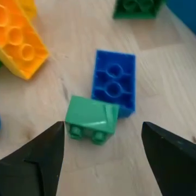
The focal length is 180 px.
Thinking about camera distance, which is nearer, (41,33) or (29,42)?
(29,42)

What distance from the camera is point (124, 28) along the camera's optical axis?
185 millimetres

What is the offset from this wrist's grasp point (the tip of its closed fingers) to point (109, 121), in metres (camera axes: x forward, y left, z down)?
(0.006, -0.003, -0.004)

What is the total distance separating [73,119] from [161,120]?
0.078 m

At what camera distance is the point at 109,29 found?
0.183 meters

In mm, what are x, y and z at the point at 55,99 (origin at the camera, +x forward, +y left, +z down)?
(149, 36, 1)

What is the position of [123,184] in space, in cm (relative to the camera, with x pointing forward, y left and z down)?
(12.9, -1.9, 6.3)

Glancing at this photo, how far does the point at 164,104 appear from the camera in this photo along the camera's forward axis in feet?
0.514

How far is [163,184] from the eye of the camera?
0.084 m

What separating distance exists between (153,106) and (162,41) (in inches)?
2.87

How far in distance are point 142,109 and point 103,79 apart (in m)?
0.043

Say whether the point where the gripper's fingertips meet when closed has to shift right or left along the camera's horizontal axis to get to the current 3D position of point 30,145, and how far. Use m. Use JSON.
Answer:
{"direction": "left", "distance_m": 0.032}

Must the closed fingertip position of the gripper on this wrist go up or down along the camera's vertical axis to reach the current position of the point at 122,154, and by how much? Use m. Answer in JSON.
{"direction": "down", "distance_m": 0.024}

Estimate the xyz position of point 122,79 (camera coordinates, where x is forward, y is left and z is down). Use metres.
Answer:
(0.140, -0.019, -0.014)

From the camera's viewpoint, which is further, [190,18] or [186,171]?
[190,18]

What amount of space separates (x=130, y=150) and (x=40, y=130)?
72 mm

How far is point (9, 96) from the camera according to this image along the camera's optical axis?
5.73 inches

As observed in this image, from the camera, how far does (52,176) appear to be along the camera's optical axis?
76 mm

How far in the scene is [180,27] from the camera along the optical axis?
19.1 cm

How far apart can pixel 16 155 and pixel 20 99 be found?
0.092 meters

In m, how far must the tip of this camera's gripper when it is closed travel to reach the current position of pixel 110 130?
0.006

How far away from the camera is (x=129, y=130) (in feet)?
0.475

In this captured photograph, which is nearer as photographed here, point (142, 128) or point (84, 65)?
point (142, 128)

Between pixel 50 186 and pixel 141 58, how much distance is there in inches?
5.47

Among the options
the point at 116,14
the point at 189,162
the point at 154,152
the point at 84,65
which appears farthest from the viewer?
the point at 116,14

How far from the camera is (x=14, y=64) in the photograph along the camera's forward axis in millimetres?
131

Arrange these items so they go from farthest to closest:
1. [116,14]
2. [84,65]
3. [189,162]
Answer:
[116,14] → [84,65] → [189,162]
